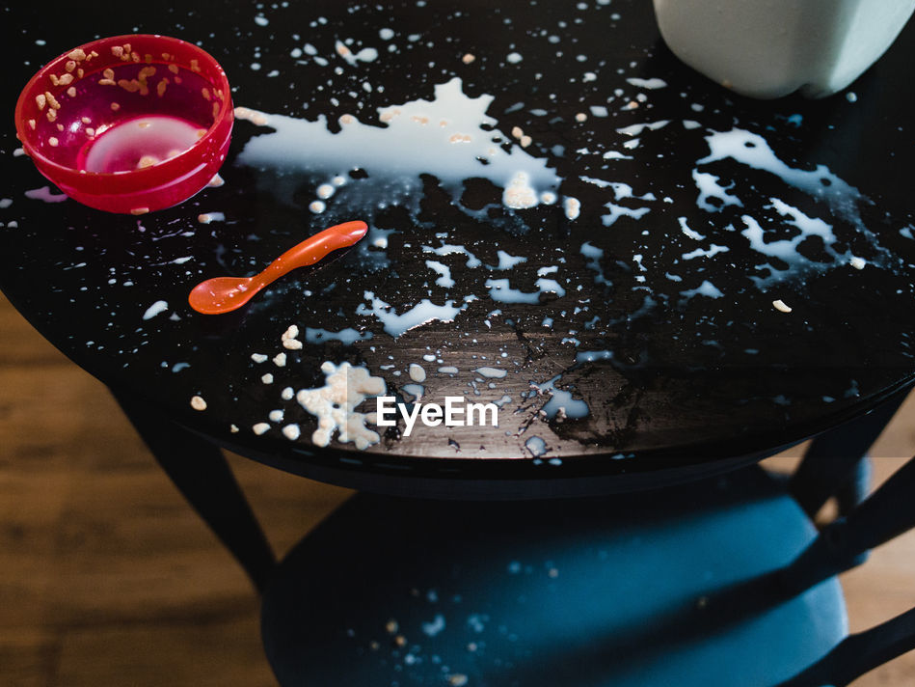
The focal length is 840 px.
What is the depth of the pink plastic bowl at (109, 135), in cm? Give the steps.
Edge pixels: (14, 122), (233, 122)
True span ≈ 18.1 cm
Apparent span = 233 - 14 = 219 px
Distance from the camera = focal length × true span / apparent span = 840 × 18.1 / 219 = 69.4 cm
